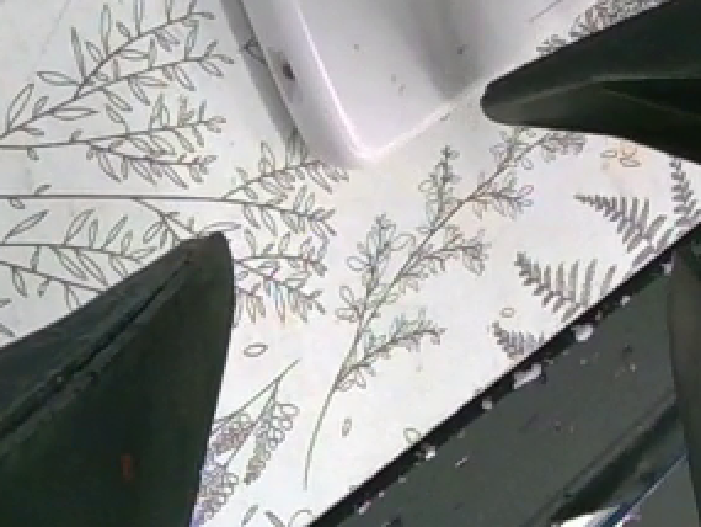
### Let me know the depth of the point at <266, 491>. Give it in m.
Approximately 0.246 m.

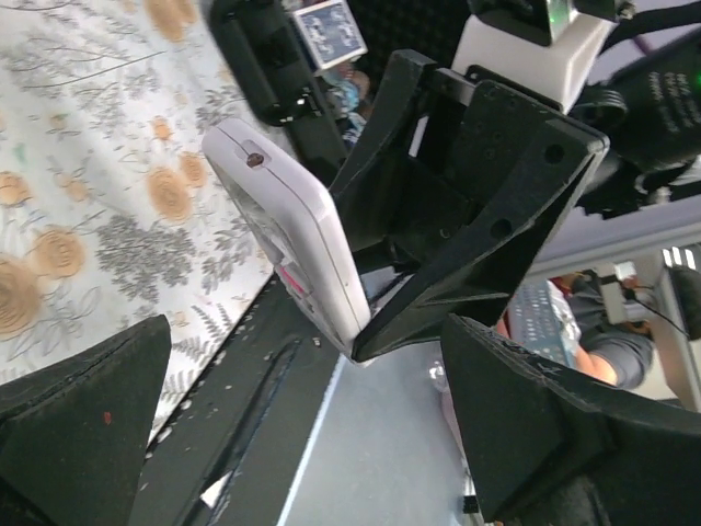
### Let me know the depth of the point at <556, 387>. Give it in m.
Approximately 0.090 m.

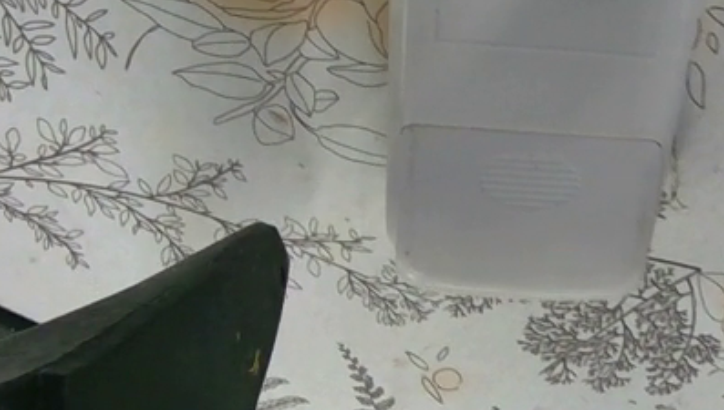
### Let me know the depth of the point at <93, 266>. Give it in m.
Approximately 0.194 m.

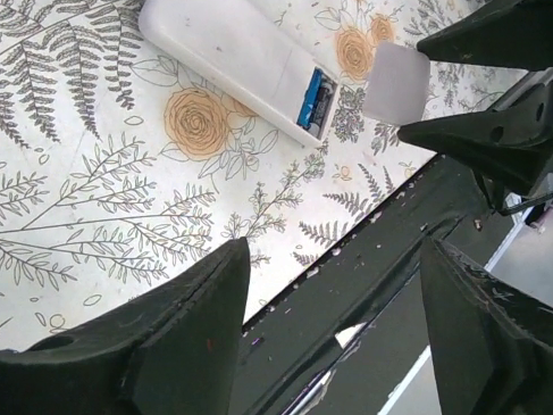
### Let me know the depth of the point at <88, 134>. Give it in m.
Approximately 0.246 m.

